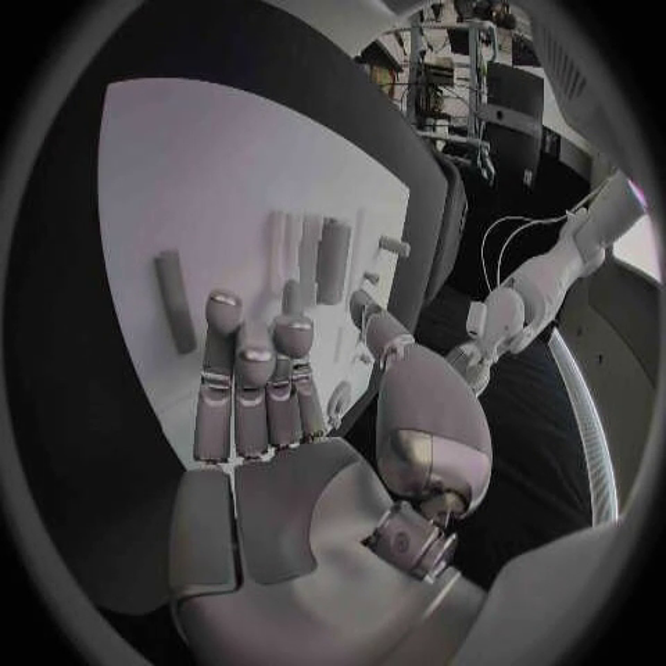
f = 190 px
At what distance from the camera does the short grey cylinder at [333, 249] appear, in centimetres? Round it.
15 cm
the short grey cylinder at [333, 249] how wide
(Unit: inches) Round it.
1 in
